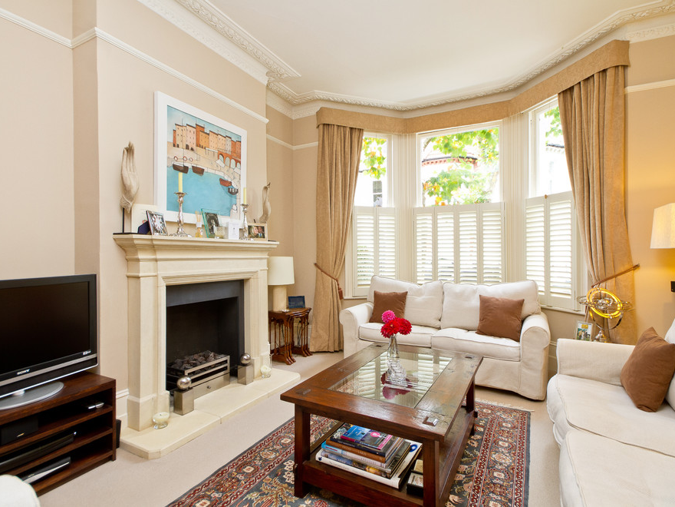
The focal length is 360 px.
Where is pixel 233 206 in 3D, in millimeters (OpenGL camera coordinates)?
(-969, 441, -3385)

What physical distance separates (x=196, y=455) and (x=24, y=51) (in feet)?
9.04

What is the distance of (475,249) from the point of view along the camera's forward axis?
4.34 meters

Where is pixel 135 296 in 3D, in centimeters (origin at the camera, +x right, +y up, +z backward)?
(-138, -29, -247)

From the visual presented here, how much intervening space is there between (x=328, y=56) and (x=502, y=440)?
3648 mm

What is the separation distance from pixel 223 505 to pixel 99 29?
2.93 meters

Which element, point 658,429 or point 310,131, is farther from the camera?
point 310,131

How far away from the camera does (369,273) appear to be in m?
4.74

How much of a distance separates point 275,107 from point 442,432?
4.12 meters

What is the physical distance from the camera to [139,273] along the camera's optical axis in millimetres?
2452

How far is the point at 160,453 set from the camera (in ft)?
7.23

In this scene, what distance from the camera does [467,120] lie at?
4394mm

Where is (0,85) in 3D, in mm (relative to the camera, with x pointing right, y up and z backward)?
(-2041, 1016, -2200)

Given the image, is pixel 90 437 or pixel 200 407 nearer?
pixel 90 437

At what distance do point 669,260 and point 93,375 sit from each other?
437 cm

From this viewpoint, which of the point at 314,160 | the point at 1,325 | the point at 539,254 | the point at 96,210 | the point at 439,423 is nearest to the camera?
the point at 439,423

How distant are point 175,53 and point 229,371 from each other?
272 cm

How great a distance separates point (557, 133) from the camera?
3789 millimetres

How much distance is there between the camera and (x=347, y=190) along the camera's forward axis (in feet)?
15.1

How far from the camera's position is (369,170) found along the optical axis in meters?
4.88

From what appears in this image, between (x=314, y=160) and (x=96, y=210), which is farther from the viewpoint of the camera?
(x=314, y=160)

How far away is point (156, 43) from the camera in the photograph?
2.73 m

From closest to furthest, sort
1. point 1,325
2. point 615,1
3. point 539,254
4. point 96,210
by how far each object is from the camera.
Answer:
1. point 1,325
2. point 96,210
3. point 615,1
4. point 539,254
